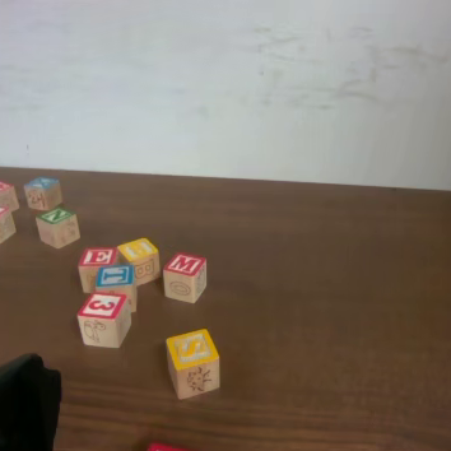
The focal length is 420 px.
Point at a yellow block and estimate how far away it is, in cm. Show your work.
Position in the image: (193, 350)
Endpoints: (170, 355), (212, 344)
Apparent span = sqrt((212 - 170)^2 + (355 - 344)^2) = 43 px
Real span ≈ 2.9 cm
Depth = focal length * real span / apparent span = 420 * 2.9 / 43 = 28.3 cm
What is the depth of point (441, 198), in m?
0.595
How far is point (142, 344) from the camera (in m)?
0.330
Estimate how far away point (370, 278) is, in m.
0.419
